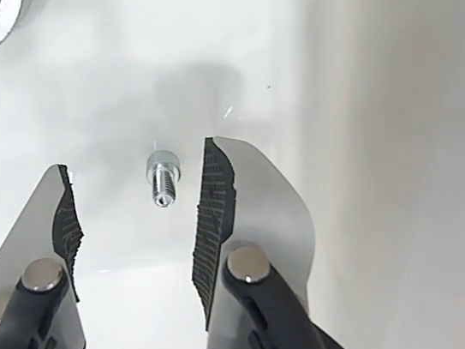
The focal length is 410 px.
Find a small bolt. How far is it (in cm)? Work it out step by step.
Location: (162, 177)
Edges: (163, 150), (163, 207)
Size in the image = 207 − 150 = 57 px
Physical size ≈ 2.1 cm
Depth = focal length × physical size ÷ size in the image = 410 × 2.1 ÷ 57 = 15.1 cm
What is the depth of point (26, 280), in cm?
8.5
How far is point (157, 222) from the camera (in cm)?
17.1
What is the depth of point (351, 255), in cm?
15.4
